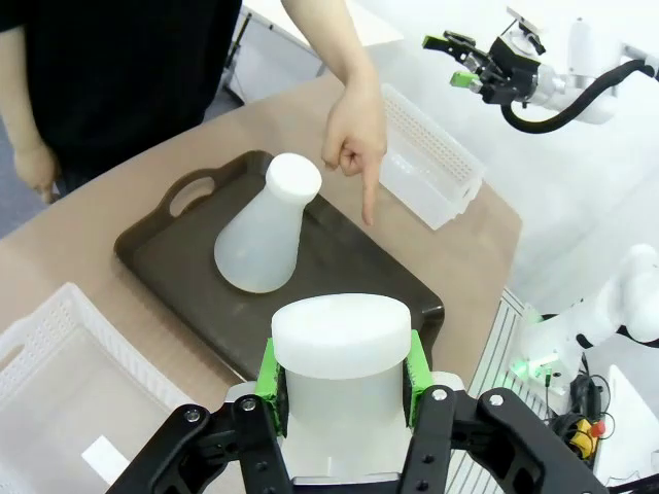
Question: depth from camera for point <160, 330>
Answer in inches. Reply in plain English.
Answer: The range from the camera to point <160, 330> is 14.8 in.

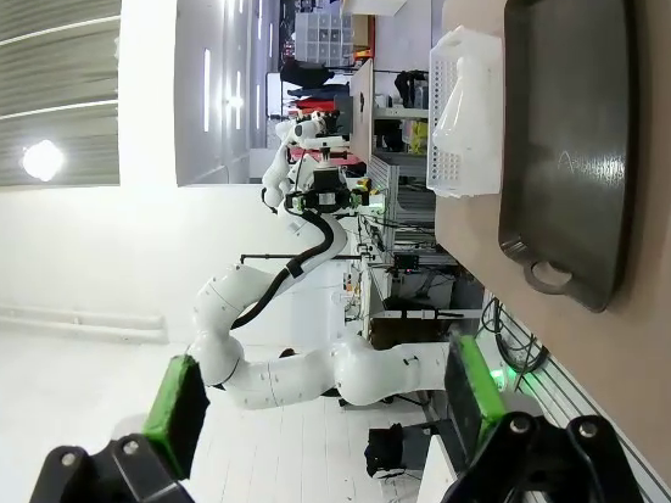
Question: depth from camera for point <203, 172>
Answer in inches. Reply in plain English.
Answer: The range from the camera to point <203, 172> is 195.6 in.

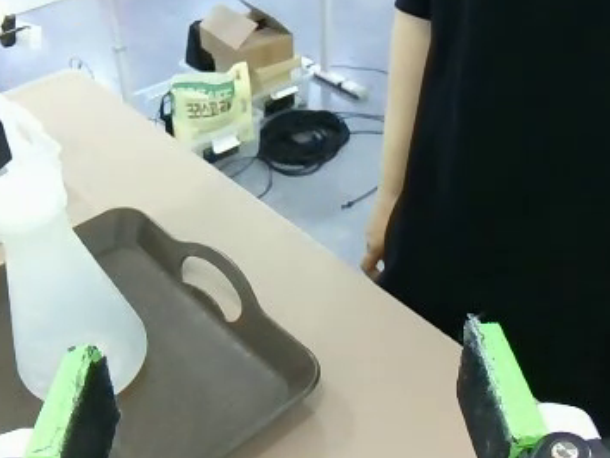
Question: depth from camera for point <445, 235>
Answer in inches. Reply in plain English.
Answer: The range from the camera to point <445, 235> is 21.3 in.

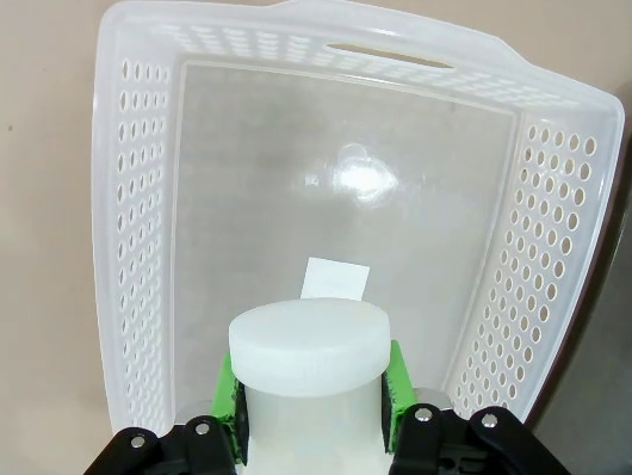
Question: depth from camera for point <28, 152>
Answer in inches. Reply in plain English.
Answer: The range from the camera to point <28, 152> is 7.9 in.

